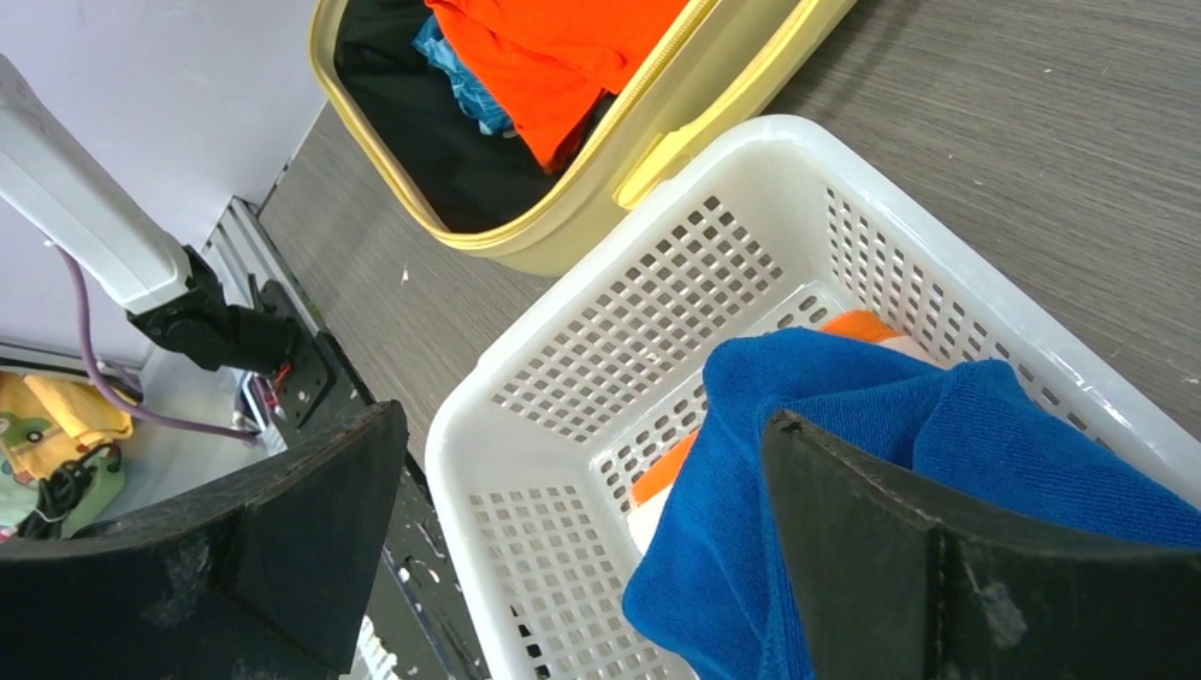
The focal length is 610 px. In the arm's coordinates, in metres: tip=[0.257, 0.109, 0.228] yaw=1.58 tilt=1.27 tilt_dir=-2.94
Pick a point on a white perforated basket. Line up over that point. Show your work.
White perforated basket: at (778, 240)
Going straight down, the gripper lands at: (749, 479)
Error right in the image ≈ 0.014 m
Error up in the image ≈ 0.125 m
Image right, in the arm's axes = (cos(yaw), sin(yaw)) = (cos(1.58), sin(1.58)) = (-0.009, 1.000)
Image up, in the arm's axes = (-sin(yaw), cos(yaw)) = (-1.000, -0.009)
Move = error right * image right + error up * image up = 0.014 * (-0.009, 1.000) + 0.125 * (-1.000, -0.009) = (-0.125, 0.013) m
New position = tip + move = (0.257, 0.109) + (-0.125, 0.013) = (0.132, 0.122) m
Length of the move = sqrt((-0.125)^2 + 0.013^2) = 0.126 m
Lined up already (within 0.02 m)? 0.126 >= 0.02, so no
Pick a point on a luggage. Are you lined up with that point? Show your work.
Luggage: at (527, 218)
Going straight down, the gripper lands at: (749, 479)
Error right in the image ≈ -0.099 m
Error up in the image ≈ 0.140 m
Image right, in the arm's axes = (cos(yaw), sin(yaw)) = (cos(1.58), sin(1.58)) = (-0.009, 1.000)
Image up, in the arm's axes = (-sin(yaw), cos(yaw)) = (-1.000, -0.009)
Move = error right * image right + error up * image up = -0.099 * (-0.009, 1.000) + 0.140 * (-1.000, -0.009) = (-0.139, -0.100) m
New position = tip + move = (0.257, 0.109) + (-0.139, -0.100) = (0.118, 0.009) m
Length of the move = sqrt((-0.139)^2 + (-0.100)^2) = 0.171 m
Lined up (within 0.02 m)? 0.171 >= 0.02, so no
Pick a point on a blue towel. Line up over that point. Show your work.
Blue towel: at (952, 424)
Going straight down, the gripper lands at: (749, 479)
Error right in the image ≈ 0.077 m
Error up in the image ≈ 0.005 m
Image right, in the arm's axes = (cos(yaw), sin(yaw)) = (cos(1.58), sin(1.58)) = (-0.009, 1.000)
Image up, in the arm's axes = (-sin(yaw), cos(yaw)) = (-1.000, -0.009)
Move = error right * image right + error up * image up = 0.077 * (-0.009, 1.000) + 0.005 * (-1.000, -0.009) = (-0.006, 0.077) m
New position = tip + move = (0.257, 0.109) + (-0.006, 0.077) = (0.251, 0.186) m
Length of the move = sqrt((-0.006)^2 + 0.077^2) = 0.077 m
Lined up already (within 0.02 m)? 0.077 >= 0.02, so no
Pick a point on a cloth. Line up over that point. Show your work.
Cloth: at (553, 53)
Going straight down, the gripper lands at: (749, 479)
Error right in the image ≈ -0.120 m
Error up in the image ≈ 0.308 m
Image right, in the arm's axes = (cos(yaw), sin(yaw)) = (cos(1.58), sin(1.58)) = (-0.009, 1.000)
Image up, in the arm's axes = (-sin(yaw), cos(yaw)) = (-1.000, -0.009)
Move = error right * image right + error up * image up = -0.120 * (-0.009, 1.000) + 0.308 * (-1.000, -0.009) = (-0.307, -0.123) m
New position = tip + move = (0.257, 0.109) + (-0.307, -0.123) = (-0.050, -0.014) m
Length of the move = sqrt((-0.307)^2 + (-0.123)^2) = 0.331 m
Lined up already (within 0.02 m)? 0.331 >= 0.02, so no
